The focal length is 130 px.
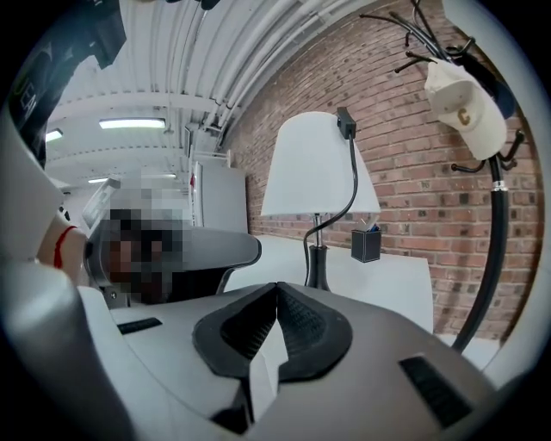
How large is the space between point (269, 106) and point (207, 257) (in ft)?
5.304

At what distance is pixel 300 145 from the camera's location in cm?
17.0

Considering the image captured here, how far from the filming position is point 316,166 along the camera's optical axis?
155mm

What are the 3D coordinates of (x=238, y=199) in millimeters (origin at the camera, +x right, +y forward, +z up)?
(-439, 1445, 222)

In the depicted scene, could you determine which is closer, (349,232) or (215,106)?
(349,232)

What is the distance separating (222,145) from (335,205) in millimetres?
3191

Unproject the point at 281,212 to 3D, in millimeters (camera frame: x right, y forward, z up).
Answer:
(7, 168, 8)

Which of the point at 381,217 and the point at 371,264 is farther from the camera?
the point at 381,217

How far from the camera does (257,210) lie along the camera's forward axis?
1.415 metres

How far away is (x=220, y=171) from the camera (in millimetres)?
1314

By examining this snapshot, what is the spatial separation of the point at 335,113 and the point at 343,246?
79.6cm

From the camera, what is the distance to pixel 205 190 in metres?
1.217

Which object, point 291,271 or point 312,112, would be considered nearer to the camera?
point 312,112

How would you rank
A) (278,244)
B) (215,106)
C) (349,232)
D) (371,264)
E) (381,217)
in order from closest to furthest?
(371,264) → (381,217) → (349,232) → (278,244) → (215,106)

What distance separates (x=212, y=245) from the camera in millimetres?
86

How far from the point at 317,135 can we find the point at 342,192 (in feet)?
0.301

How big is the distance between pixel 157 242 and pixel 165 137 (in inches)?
157.05

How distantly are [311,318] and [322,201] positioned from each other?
0.383 feet

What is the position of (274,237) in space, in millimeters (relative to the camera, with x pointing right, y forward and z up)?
(-19, 1151, -166)

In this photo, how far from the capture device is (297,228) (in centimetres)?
95.9

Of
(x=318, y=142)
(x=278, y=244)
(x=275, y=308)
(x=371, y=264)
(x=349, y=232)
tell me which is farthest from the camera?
(x=278, y=244)

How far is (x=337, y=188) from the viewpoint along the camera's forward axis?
5.64 inches

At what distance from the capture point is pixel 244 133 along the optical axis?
5.284 feet
